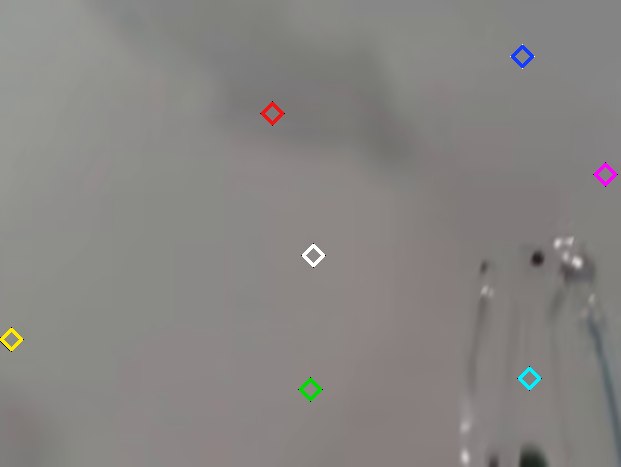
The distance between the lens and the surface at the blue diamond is 58.4 cm.
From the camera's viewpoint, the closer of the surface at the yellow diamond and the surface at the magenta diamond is the surface at the yellow diamond.
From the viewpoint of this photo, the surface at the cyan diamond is 43.0 cm away.
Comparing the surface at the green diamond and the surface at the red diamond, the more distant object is the surface at the red diamond.
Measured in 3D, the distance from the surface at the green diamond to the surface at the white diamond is 7.5 cm.
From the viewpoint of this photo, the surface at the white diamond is 47.9 cm away.
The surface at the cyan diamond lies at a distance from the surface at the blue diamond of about 22.0 cm.
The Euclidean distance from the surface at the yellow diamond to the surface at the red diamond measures 18.1 cm.
